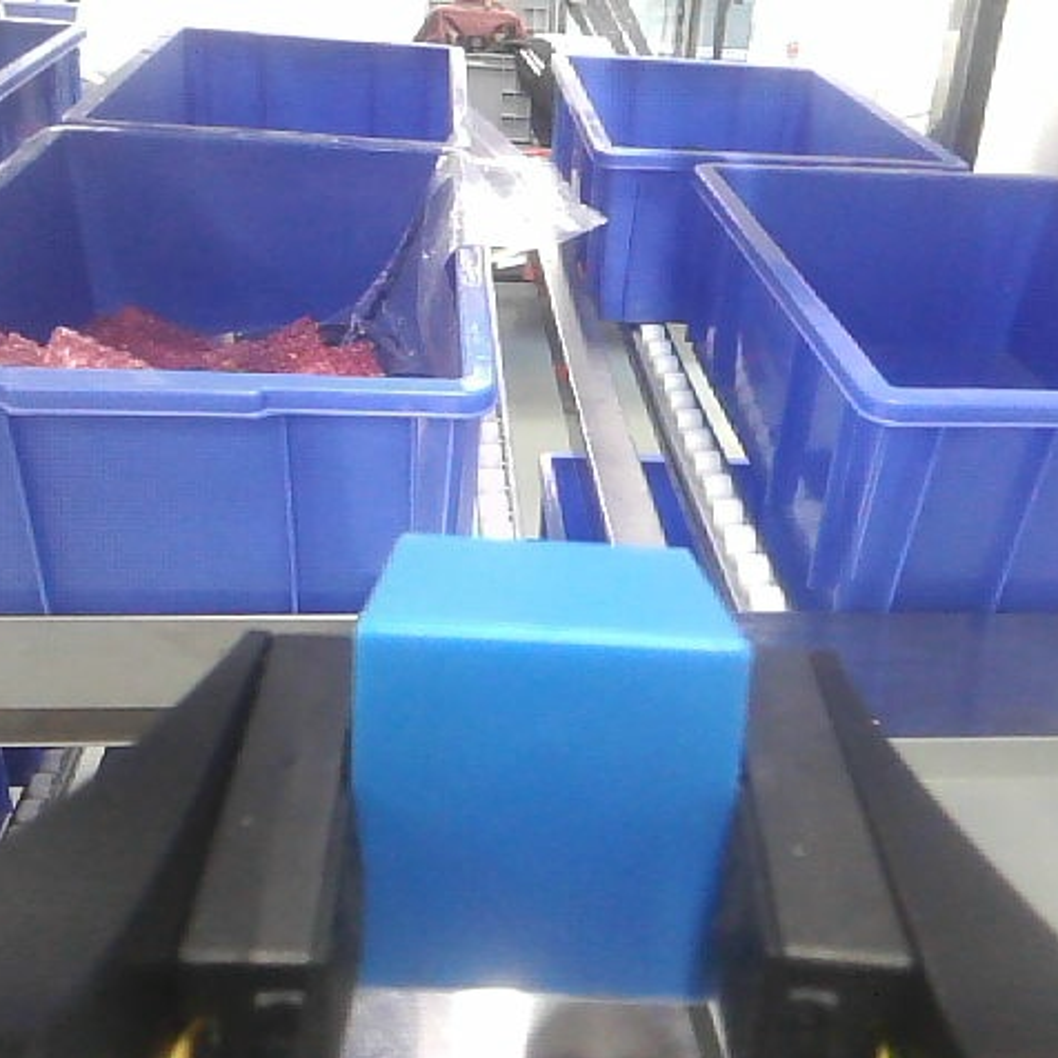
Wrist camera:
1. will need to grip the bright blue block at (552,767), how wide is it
approx. 33 millimeters
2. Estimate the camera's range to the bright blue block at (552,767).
approx. 95 millimeters
